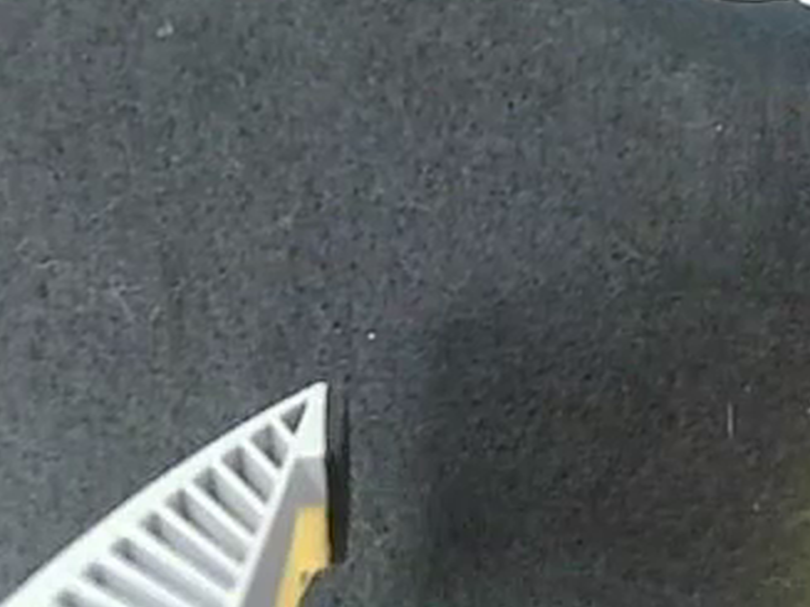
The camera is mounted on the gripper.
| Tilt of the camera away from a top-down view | 4° |
